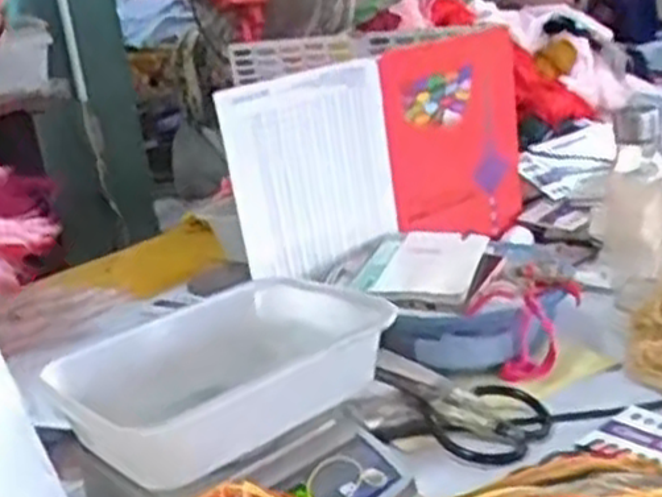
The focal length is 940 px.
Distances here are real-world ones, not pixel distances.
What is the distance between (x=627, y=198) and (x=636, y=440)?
40.9 centimetres

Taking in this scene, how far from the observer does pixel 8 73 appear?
2095 millimetres

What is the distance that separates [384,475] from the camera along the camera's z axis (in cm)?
75.4

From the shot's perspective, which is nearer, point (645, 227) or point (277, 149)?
point (277, 149)

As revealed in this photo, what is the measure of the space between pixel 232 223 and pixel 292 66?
0.322m

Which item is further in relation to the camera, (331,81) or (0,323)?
(0,323)

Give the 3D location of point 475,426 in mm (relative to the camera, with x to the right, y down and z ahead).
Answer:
(131, 161, 843)

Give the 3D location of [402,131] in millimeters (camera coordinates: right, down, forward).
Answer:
(84, -136, 1095)

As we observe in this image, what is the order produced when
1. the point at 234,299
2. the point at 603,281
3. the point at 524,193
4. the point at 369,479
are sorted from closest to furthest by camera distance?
the point at 369,479 < the point at 234,299 < the point at 603,281 < the point at 524,193

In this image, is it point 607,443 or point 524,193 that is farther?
point 524,193

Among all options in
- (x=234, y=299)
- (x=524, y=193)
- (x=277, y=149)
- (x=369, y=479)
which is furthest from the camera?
(x=524, y=193)

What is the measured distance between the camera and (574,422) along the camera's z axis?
0.840 meters

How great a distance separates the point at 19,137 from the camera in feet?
7.278

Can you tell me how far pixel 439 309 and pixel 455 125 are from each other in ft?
0.920

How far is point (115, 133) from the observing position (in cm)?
245.3

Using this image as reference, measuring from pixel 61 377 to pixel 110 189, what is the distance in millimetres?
1781

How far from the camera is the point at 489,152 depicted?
3.818 feet

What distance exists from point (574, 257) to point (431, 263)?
33.0 cm

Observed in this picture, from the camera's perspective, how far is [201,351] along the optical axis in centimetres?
85.2

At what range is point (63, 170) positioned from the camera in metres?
2.309

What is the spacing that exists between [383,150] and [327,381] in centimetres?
38.8

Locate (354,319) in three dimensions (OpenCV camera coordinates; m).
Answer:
(0.021, 0.064, 0.847)

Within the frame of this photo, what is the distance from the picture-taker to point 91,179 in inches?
95.33
